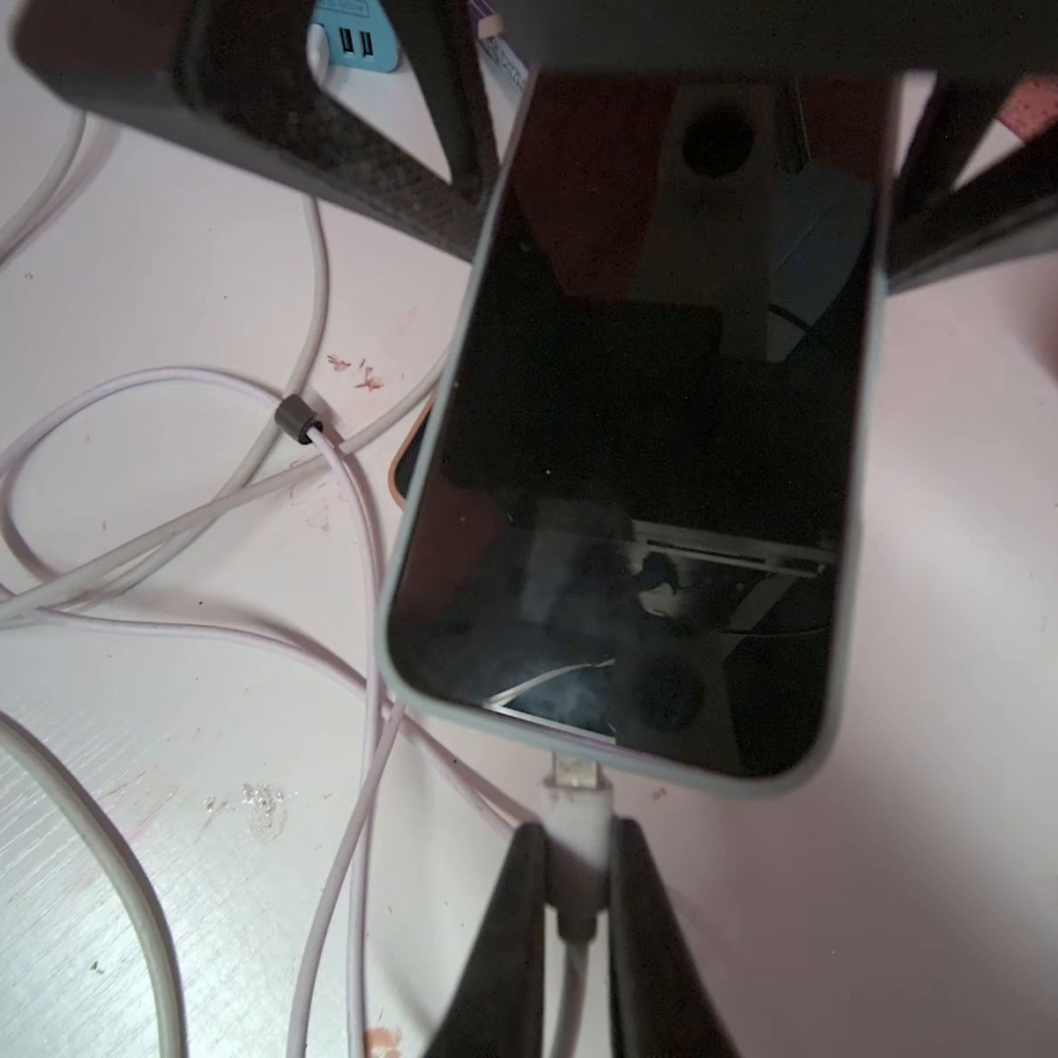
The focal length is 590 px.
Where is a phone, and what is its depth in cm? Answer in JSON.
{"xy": [613, 607], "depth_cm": 9.3}
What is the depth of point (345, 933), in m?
0.180
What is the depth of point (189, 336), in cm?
24.3
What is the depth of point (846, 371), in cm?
9.7
